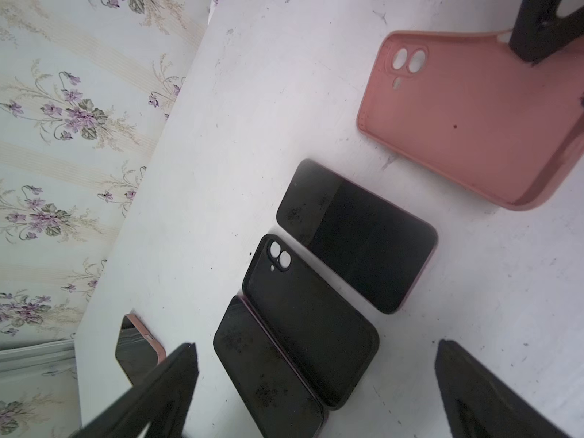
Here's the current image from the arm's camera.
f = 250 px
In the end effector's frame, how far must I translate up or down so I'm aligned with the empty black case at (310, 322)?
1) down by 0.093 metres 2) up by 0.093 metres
1) down by 0.093 metres
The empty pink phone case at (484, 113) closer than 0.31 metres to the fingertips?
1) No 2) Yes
2) Yes
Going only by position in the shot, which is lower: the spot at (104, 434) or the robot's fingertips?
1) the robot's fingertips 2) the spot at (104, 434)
2) the spot at (104, 434)
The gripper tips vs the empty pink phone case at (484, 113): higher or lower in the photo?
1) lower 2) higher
1) lower
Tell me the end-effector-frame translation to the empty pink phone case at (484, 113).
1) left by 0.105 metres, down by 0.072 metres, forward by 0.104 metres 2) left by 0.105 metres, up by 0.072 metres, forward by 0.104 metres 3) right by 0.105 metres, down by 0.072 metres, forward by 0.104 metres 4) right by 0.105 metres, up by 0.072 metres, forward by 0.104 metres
4) right by 0.105 metres, up by 0.072 metres, forward by 0.104 metres
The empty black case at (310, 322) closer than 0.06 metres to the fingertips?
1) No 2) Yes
1) No
